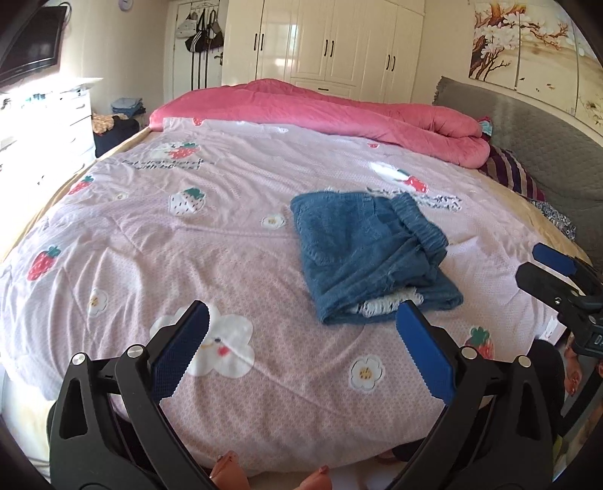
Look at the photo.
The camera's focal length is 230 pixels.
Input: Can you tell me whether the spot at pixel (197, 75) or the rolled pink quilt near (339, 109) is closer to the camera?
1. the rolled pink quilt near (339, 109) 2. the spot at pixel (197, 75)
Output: 1. the rolled pink quilt near (339, 109)
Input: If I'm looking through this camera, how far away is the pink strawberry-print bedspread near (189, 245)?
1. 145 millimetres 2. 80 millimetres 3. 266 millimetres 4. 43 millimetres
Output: 3. 266 millimetres
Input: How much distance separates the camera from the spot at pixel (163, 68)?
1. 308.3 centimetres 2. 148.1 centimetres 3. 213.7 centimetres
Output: 3. 213.7 centimetres
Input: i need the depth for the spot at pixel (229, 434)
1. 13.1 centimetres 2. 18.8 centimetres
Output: 1. 13.1 centimetres
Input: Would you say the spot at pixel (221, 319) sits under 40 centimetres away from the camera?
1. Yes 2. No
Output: 1. Yes
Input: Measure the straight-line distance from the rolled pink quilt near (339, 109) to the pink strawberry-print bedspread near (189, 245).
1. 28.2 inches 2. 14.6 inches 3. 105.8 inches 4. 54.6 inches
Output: 1. 28.2 inches
